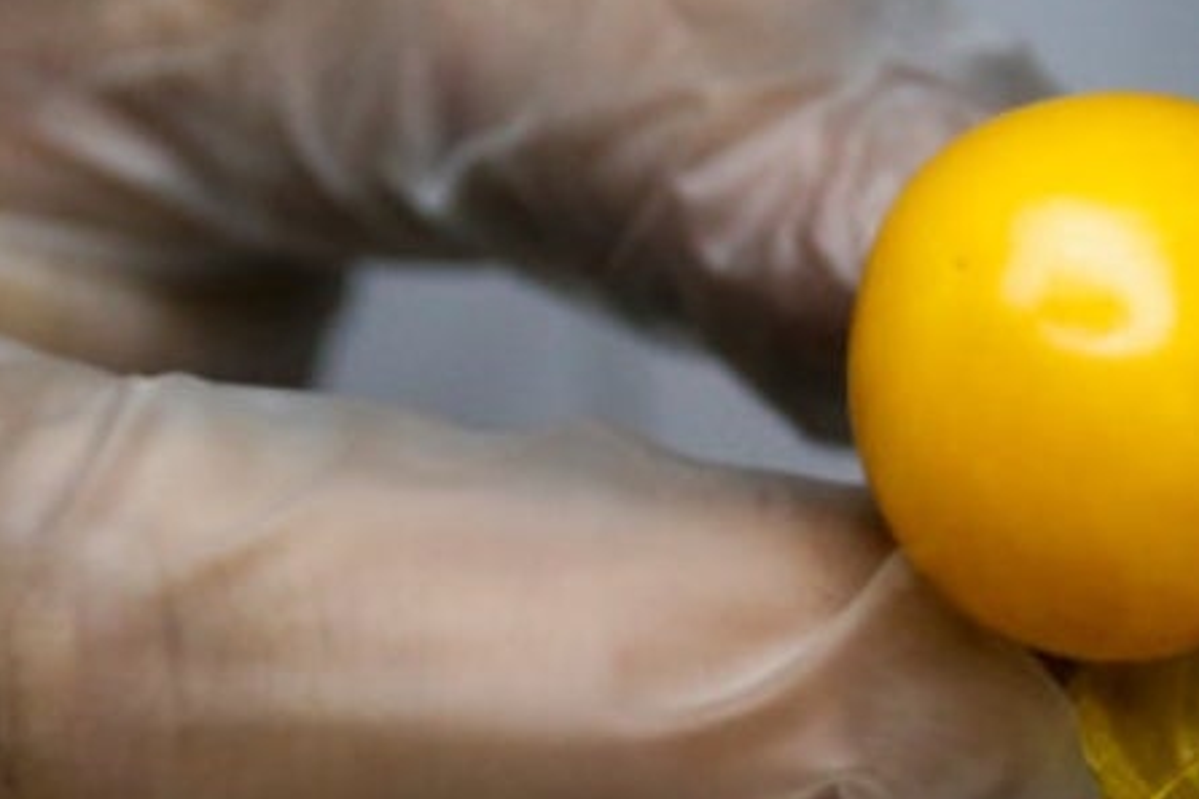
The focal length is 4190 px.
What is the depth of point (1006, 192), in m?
0.137
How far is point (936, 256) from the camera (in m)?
0.137
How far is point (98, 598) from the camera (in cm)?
14.1
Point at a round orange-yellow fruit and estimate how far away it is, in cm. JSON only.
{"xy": [1117, 372], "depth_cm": 13.4}
